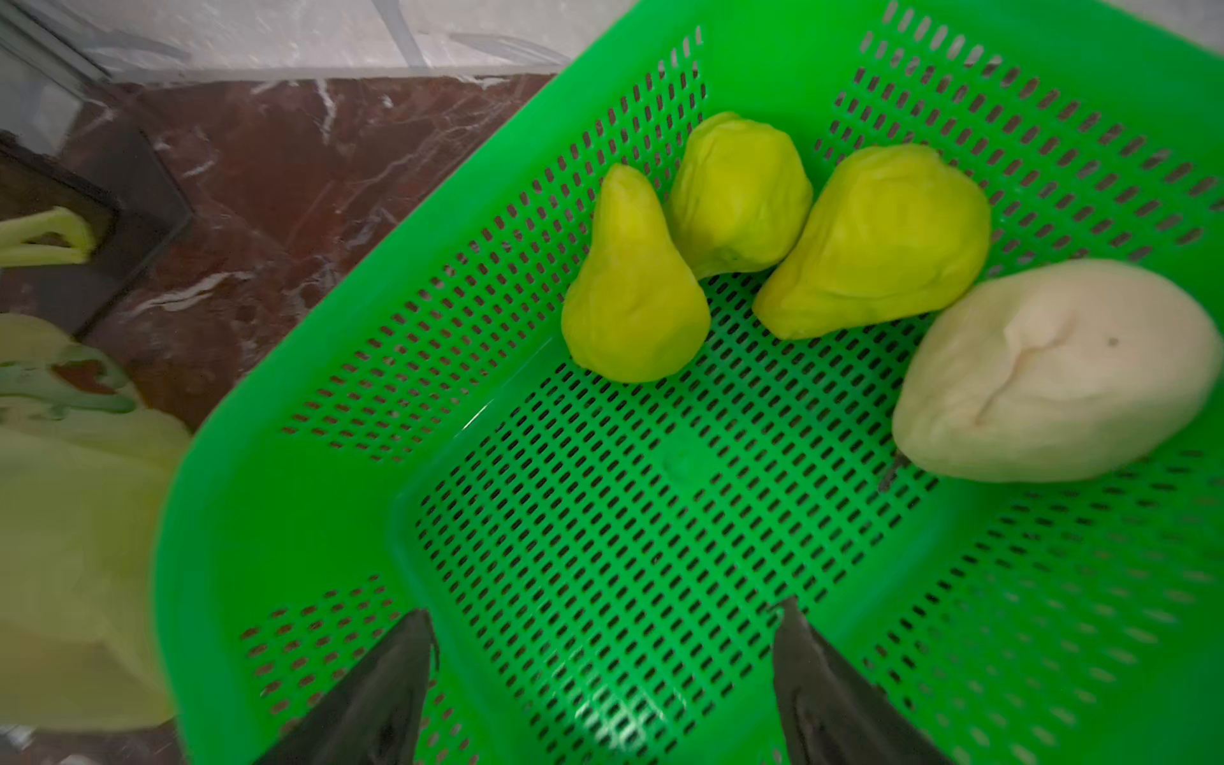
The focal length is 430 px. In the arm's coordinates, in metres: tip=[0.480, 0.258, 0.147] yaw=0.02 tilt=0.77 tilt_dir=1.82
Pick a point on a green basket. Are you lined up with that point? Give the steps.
Green basket: pixel (265, 464)
Going straight down, the gripper lands at: (653, 569)
Offset right in the image ≈ -0.157 m
Offset up in the image ≈ 0.042 m
Image right, in the arm's axes = (cos(yaw), sin(yaw)) = (cos(0.02), sin(0.02)) = (1.000, 0.020)
Image up, in the arm's axes = (-sin(yaw), cos(yaw)) = (-0.020, 1.000)
Move = offset right · image right + offset up · image up = -0.157 · (1.000, 0.020) + 0.042 · (-0.020, 1.000) = (-0.158, 0.039) m
Goal = tip + move = (0.480, 0.258) + (-0.158, 0.039) = (0.322, 0.297) m
Length of the move = √((-0.158)² + 0.039²) = 0.163 m
Lined up (within 0.02 m)? 0.163 ≥ 0.02, so no
